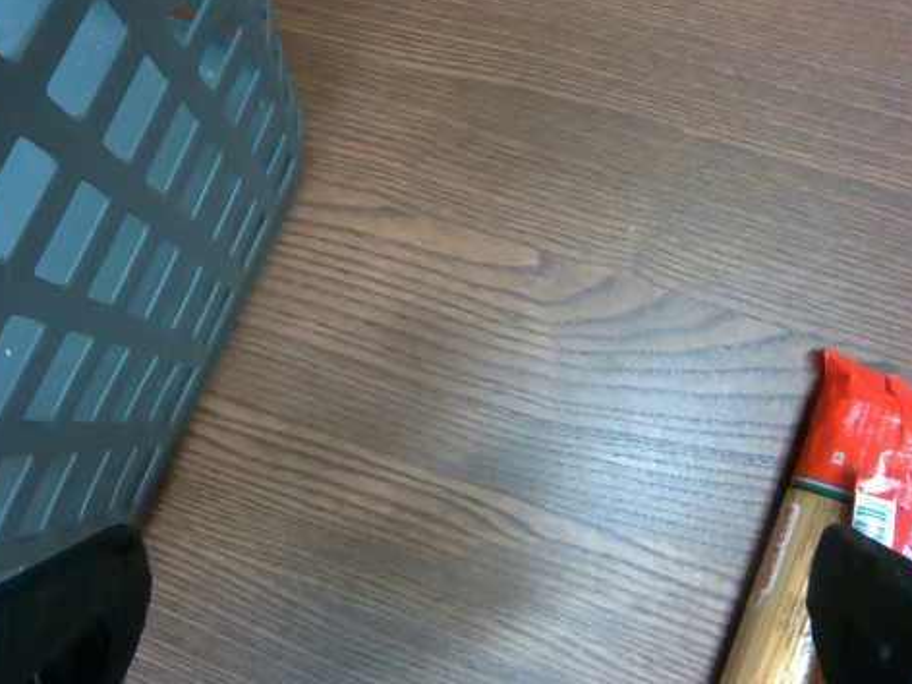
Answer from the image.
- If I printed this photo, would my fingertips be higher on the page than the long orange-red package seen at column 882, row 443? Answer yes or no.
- No.
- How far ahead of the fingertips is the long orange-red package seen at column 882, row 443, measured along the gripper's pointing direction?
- Roughly 15.5 cm.
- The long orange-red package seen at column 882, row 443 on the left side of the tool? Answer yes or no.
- no
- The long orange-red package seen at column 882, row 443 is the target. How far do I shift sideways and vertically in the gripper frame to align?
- Right 18.1 cm / down 8.9 cm.
